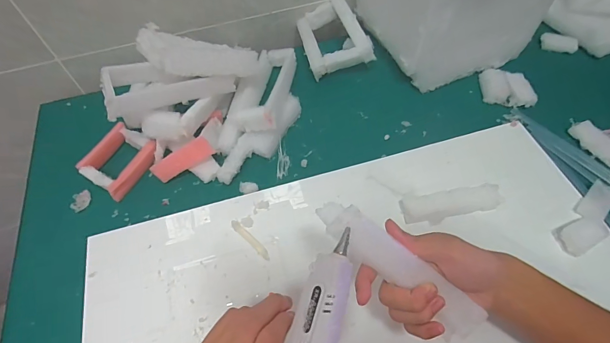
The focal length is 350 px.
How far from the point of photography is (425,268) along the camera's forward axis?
0.292 meters

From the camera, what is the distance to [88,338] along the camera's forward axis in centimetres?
36.8

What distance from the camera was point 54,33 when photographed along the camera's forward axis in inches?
19.97

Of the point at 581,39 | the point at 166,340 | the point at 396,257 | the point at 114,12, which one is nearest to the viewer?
the point at 396,257

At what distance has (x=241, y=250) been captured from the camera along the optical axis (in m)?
0.411

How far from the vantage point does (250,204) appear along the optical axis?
43.9cm

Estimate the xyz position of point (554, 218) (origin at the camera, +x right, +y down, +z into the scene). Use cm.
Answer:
(29.9, 5.6, 41.7)

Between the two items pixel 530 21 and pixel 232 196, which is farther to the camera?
pixel 530 21

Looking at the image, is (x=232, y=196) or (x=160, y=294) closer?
(x=160, y=294)

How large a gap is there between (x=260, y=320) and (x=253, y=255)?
5.83 inches

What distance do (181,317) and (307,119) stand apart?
1.024 feet

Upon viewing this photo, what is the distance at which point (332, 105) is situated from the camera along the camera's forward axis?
1.777 feet

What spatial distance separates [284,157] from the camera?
488mm

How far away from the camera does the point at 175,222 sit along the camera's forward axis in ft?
1.400

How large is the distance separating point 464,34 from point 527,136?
6.63 inches

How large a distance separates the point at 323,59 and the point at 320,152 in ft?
0.523

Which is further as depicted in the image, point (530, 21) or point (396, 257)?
point (530, 21)

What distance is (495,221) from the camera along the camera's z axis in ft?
1.376

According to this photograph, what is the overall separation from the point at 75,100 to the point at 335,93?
0.429m

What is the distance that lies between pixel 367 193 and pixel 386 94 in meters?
0.185

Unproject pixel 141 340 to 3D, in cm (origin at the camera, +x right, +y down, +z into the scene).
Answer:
(-16.9, 17.5, 36.3)

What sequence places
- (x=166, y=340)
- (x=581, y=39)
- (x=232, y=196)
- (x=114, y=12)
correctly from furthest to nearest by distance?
(x=581, y=39) > (x=114, y=12) > (x=232, y=196) > (x=166, y=340)

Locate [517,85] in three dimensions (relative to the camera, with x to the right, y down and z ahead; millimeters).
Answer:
(323, -131, 522)
